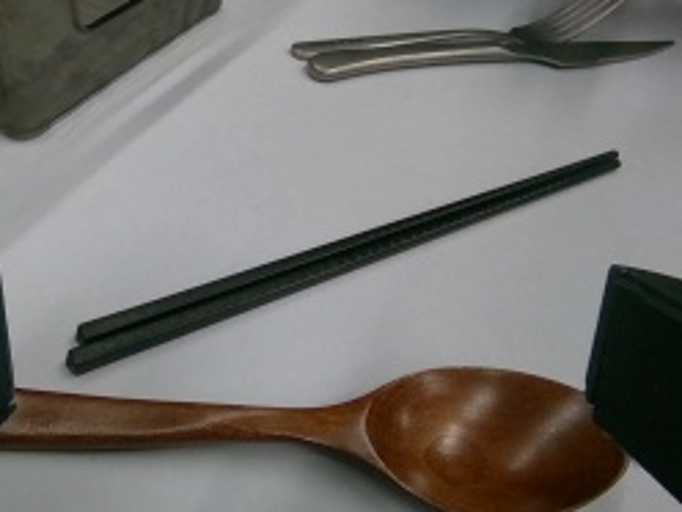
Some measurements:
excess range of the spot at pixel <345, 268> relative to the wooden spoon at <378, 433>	48 mm.
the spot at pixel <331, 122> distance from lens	263 mm.
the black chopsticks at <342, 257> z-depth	207 mm.
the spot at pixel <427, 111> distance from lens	284 mm.
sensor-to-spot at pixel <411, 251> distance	220 mm.
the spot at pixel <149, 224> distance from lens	202 mm.
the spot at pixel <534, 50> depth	336 mm.
